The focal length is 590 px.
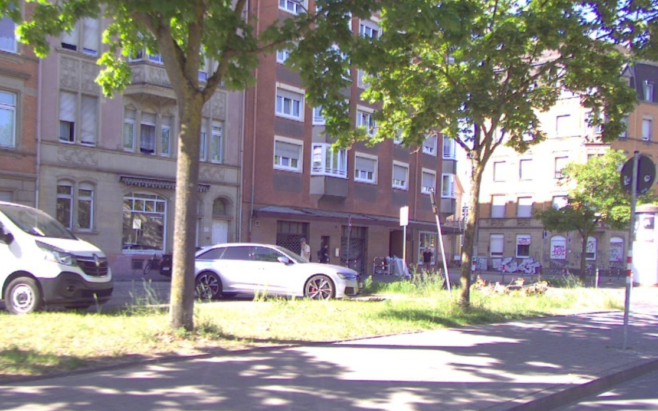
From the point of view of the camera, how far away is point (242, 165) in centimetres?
2891

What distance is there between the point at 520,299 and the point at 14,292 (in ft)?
41.1

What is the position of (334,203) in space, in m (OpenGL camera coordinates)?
(0.27, 0.11, -33.92)

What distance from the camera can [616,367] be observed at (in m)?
7.96

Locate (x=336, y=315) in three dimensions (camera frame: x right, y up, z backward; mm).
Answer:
(127, -1905, -10636)

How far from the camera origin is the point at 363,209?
35.8 m

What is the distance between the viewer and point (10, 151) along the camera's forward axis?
21018mm

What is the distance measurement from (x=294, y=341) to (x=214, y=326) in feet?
3.50

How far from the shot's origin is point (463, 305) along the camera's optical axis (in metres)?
12.5

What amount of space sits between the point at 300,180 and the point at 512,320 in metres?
20.9

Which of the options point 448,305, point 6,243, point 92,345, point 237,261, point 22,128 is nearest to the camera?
point 92,345

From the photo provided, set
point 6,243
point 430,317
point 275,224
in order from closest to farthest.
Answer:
point 6,243
point 430,317
point 275,224

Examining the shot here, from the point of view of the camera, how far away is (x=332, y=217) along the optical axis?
31.5 meters

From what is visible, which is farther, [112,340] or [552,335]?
[552,335]

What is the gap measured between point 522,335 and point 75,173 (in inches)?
747

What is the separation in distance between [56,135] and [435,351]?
64.4 ft

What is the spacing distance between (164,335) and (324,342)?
2208 mm

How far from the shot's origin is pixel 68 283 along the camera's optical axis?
8.85m

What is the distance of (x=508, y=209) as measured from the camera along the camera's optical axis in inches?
2285

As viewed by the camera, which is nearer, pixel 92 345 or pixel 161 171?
pixel 92 345

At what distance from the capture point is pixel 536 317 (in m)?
12.7

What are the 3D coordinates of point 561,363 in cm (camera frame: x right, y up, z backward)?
(292, -195, -788)

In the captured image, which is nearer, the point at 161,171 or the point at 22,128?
the point at 22,128
